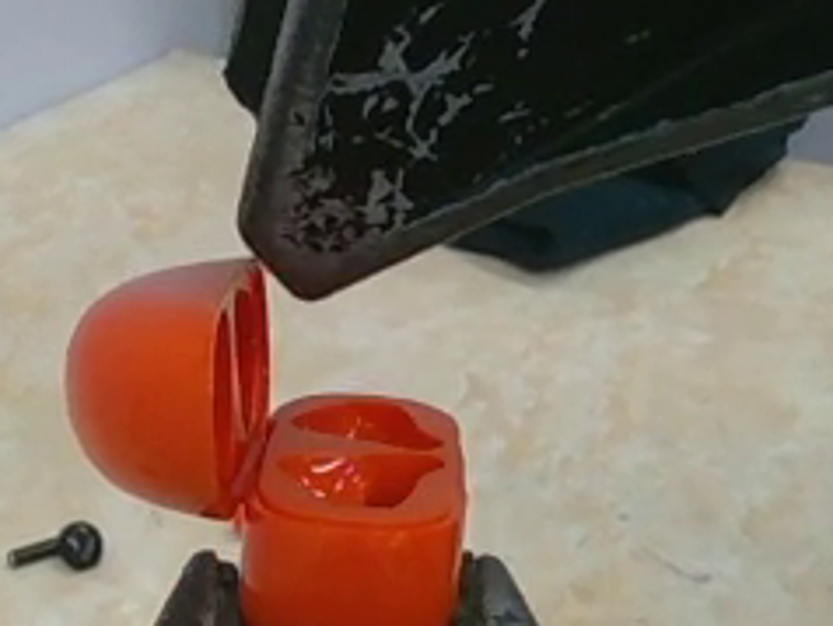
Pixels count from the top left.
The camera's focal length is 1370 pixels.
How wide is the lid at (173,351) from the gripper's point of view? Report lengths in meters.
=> My estimate is 0.019 meters.
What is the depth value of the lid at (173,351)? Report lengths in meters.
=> Maybe 0.120 meters.
